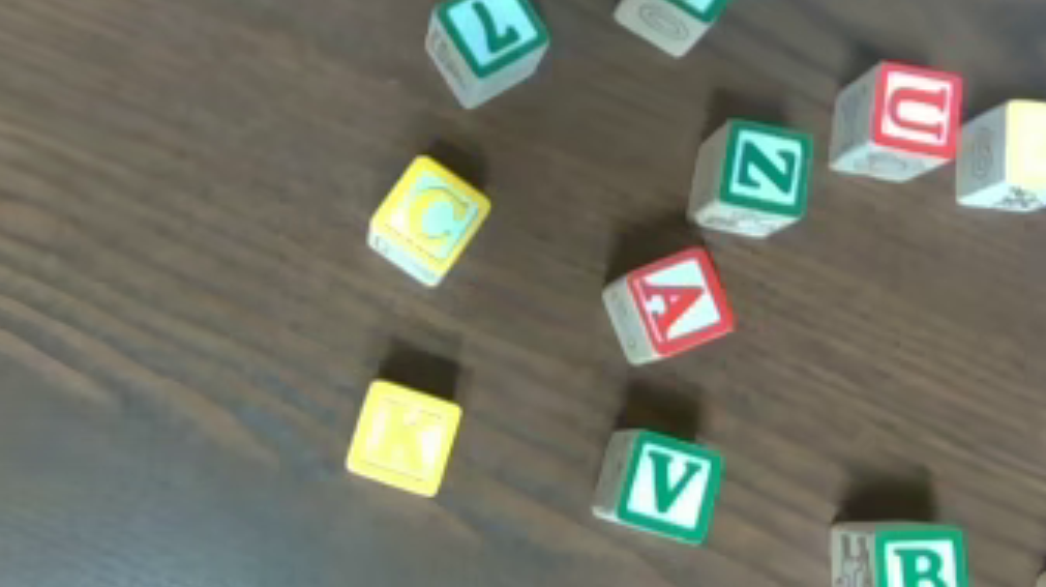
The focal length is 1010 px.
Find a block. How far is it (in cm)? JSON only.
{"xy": [485, 29], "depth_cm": 33.5}
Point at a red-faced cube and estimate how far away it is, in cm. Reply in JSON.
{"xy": [665, 299], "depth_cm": 32.9}
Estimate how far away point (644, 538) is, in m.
0.350
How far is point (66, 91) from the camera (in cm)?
35.6
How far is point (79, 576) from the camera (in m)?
0.339
